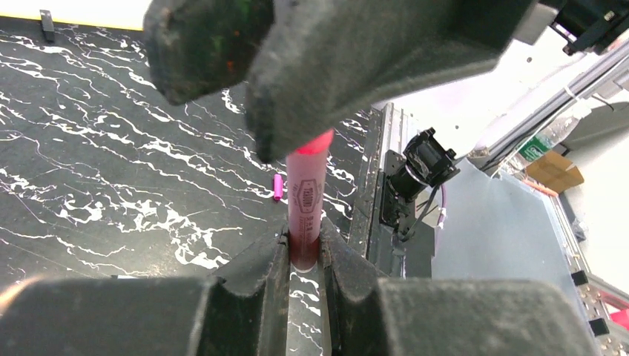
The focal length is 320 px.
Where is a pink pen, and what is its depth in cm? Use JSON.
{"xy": [306, 161], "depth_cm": 9.7}
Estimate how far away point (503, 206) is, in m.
0.76
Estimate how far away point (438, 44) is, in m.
0.08
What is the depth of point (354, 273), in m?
0.08
